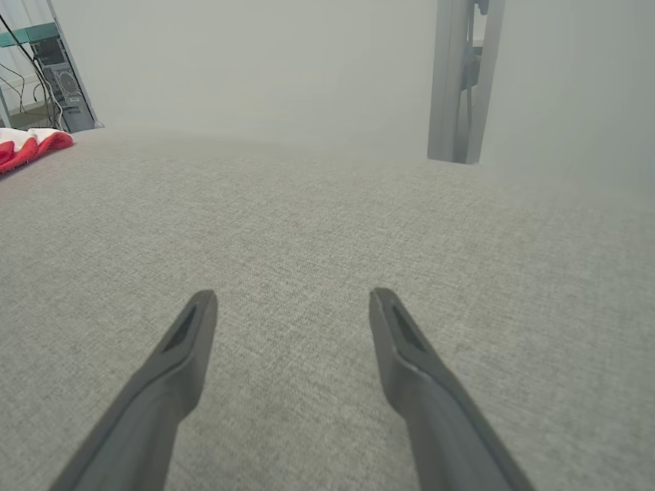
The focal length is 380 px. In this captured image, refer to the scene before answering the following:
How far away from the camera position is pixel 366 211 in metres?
0.195

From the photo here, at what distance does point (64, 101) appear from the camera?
1.287 metres

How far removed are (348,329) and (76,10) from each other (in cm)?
111.3

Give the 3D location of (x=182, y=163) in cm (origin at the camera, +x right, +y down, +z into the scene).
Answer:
(-11.4, -6.5, 29.1)

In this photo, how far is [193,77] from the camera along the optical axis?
2.479ft

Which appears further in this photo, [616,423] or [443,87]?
[443,87]

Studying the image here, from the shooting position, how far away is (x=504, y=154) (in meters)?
0.532

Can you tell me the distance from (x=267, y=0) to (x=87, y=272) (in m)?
0.582

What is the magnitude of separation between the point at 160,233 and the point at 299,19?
0.517m

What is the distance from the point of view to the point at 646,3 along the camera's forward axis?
39.3cm

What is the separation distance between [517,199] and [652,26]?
35.4cm

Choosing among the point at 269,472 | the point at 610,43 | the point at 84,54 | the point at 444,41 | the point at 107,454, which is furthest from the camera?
the point at 84,54

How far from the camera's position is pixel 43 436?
9.8 cm

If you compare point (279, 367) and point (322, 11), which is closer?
point (279, 367)

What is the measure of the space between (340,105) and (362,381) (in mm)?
568

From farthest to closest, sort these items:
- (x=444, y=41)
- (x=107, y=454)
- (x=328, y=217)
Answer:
(x=444, y=41) → (x=328, y=217) → (x=107, y=454)

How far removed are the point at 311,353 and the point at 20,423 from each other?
0.092 meters

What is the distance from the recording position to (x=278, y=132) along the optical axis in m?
0.706

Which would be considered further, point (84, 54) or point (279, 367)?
point (84, 54)

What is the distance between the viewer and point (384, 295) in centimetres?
10.1

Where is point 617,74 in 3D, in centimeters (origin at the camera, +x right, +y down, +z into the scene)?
(30.4, -18.0, 43.0)

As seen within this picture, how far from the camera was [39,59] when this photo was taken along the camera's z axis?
1200mm

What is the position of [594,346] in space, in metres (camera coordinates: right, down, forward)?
(0.078, 0.030, 0.116)
